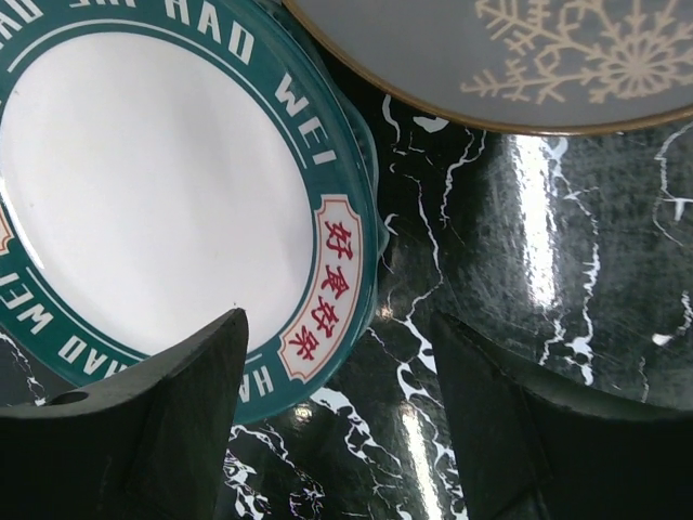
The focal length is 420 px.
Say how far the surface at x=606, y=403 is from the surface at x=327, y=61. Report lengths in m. About 0.143 m apart.
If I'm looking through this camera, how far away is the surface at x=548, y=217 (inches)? I'd say 6.5 in.
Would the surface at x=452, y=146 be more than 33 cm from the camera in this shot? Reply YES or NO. NO.
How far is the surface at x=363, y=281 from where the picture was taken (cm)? About 15.7 cm.
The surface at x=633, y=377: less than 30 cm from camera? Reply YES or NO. YES.
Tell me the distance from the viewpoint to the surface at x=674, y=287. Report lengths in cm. Close to 16.7 cm.
